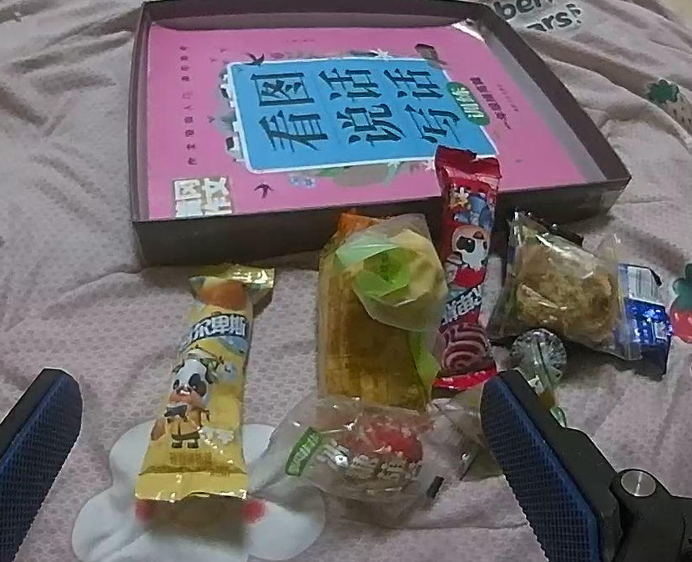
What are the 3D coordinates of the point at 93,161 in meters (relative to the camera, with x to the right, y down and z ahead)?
(-0.147, -0.068, 0.268)

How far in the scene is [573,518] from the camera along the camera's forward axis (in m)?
0.074

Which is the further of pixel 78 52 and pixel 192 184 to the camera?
pixel 78 52

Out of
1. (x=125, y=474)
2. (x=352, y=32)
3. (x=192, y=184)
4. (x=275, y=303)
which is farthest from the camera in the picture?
(x=352, y=32)

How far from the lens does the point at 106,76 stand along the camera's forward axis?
306 millimetres

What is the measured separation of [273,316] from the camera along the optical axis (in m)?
0.241

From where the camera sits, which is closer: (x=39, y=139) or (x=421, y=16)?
(x=39, y=139)

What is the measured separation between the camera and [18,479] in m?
0.074

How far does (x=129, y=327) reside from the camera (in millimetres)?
218

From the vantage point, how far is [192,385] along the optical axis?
7.34 inches

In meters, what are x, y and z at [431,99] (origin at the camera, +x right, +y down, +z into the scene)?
(0.065, -0.130, 0.355)

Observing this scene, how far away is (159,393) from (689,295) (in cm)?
30.4

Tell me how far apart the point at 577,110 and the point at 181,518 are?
0.357m

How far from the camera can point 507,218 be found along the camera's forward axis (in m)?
0.281

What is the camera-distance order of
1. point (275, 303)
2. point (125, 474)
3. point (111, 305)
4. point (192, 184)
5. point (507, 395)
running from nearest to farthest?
point (507, 395) → point (125, 474) → point (111, 305) → point (275, 303) → point (192, 184)

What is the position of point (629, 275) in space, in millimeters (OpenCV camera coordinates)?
(162, 0, 262)

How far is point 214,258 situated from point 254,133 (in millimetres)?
99

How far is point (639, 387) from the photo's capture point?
0.245 m

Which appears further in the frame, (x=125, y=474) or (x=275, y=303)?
(x=275, y=303)

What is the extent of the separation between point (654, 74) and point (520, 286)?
12.96 inches

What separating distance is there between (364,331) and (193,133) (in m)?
0.171

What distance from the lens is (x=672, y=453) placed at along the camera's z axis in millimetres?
222

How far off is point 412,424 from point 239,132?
7.99 inches
